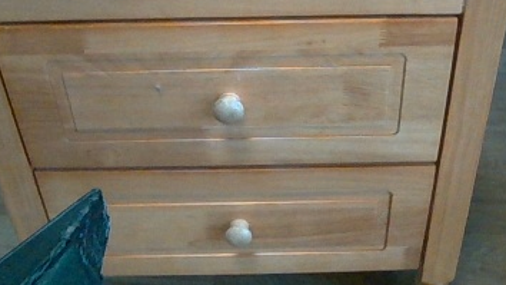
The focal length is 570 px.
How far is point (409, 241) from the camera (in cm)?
57.8
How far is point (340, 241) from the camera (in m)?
0.58
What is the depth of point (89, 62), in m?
0.46
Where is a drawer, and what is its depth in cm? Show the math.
Position in the image: (202, 93)
Opposite edges: (9, 97), (446, 89)
Size in pixels = √((446 - 9)² + (97 - 89)²) = 437 px
Real size ≈ 36.7 cm
Distance from the camera = focal length × real size / size in pixels = 570 × 36.7 / 437 = 47.9 cm
